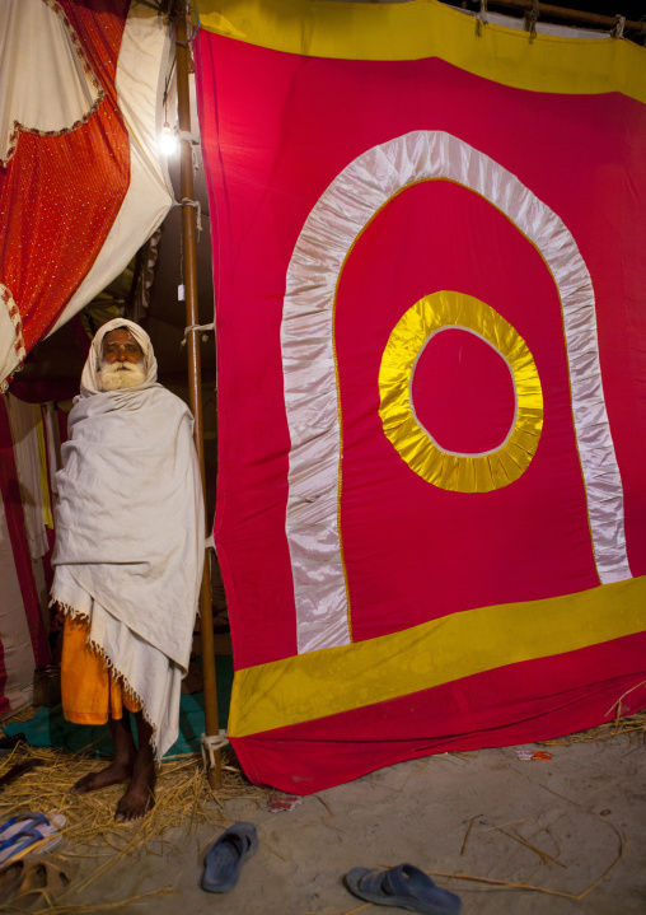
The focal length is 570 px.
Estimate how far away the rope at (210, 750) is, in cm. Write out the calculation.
Opposite edges: (224, 730), (208, 770)
Real span ≈ 15.7 cm
Apparent span = √((224 − 208)² + (770 − 730)²) = 43 px
Distance = focal length × real span ÷ apparent span = 570 × 15.7 ÷ 43 = 208.1 cm
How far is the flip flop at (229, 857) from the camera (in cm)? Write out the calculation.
Opposite edges: (248, 822), (207, 891)
Real span ≈ 23.6 cm
Apparent span = √((248 − 207)² + (891 − 822)²) = 80 px
Distance = focal length × real span ÷ apparent span = 570 × 23.6 ÷ 80 = 168.2 cm
